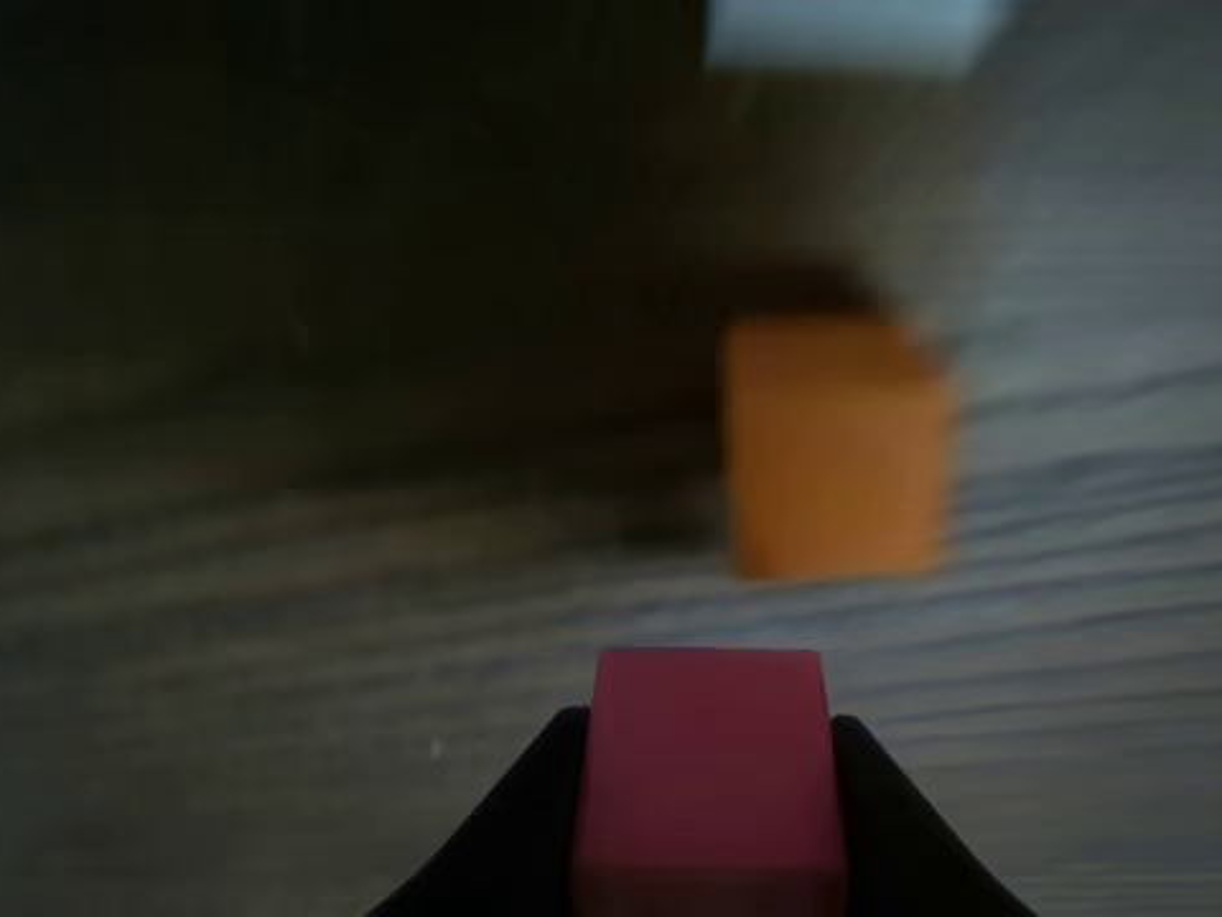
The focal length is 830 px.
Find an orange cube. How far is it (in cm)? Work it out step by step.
Pixel: (836, 447)
Edge pixels: (724, 447), (953, 447)
Size in pixels = 953 - 724 = 229 px
Real size ≈ 2.7 cm
Depth = focal length * real size / size in pixels = 830 * 2.7 / 229 = 9.8 cm
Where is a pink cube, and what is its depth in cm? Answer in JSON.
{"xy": [703, 760], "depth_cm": 8.3}
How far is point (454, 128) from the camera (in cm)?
10.6
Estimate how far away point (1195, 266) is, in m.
0.114
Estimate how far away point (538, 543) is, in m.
0.135
